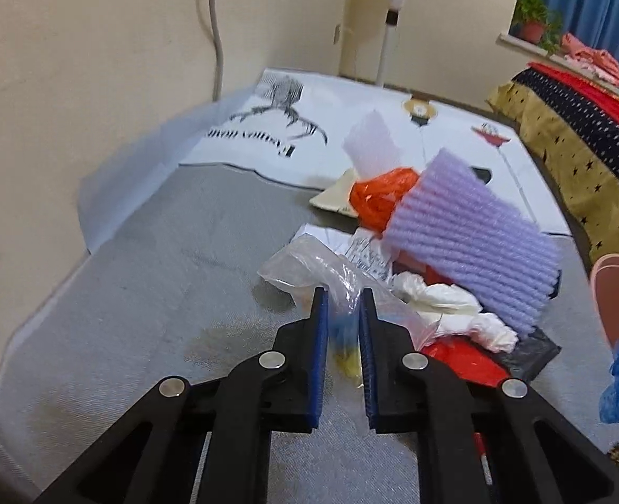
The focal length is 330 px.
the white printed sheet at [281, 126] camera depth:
41 centimeters.
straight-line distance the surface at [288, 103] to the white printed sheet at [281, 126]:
10 centimeters.
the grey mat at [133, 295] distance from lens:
22 centimeters.
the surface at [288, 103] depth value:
48 centimeters.
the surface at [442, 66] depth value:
128 centimeters.
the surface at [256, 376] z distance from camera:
7 centimeters.
